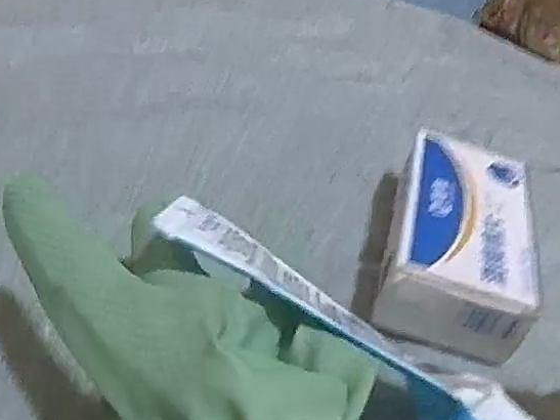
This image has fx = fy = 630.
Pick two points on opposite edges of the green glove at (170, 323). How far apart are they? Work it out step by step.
Real size ≈ 3.8 cm
Opposite edges: (118, 416), (199, 272)
Apparent size = √((199 - 118)² + (416 - 272)²) = 165 px
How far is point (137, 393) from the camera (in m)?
0.14
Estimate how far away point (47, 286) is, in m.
0.15
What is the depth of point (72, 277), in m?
0.15
